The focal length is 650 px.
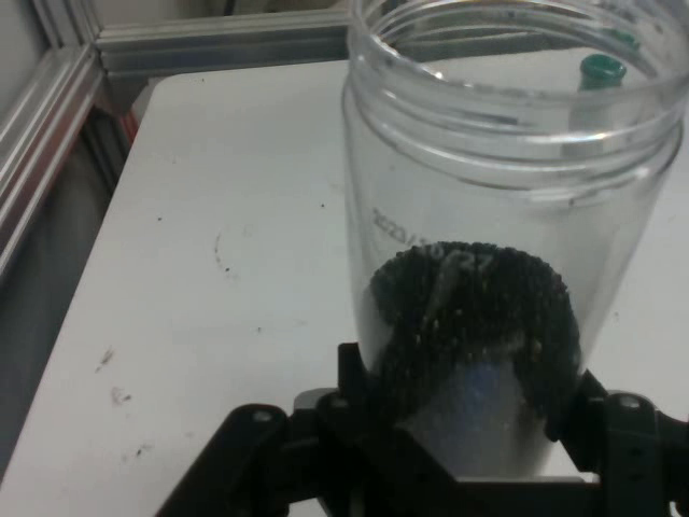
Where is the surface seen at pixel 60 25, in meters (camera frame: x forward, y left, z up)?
(0.893, 0.386, 0.318)

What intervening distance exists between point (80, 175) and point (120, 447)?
709 millimetres

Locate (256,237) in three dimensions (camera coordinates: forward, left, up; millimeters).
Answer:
(525, 71, 17)

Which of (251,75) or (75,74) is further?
(75,74)

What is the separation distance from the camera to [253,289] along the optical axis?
1.580 feet

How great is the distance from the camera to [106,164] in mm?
1050

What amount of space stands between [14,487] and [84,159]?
28.97 inches

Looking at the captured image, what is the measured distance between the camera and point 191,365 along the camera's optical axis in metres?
0.43

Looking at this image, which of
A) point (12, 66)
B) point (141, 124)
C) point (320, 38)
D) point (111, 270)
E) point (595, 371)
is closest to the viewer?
point (595, 371)

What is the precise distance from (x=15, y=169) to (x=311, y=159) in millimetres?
337

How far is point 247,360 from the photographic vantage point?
433 millimetres

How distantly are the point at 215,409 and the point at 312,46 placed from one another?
0.66 metres

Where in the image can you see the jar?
(506, 215)

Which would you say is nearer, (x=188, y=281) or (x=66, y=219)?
(x=188, y=281)

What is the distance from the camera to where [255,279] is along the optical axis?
489 millimetres

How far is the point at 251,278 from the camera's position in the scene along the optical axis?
490 millimetres

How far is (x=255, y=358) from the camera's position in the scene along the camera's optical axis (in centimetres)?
43.4

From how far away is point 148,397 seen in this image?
0.42 m
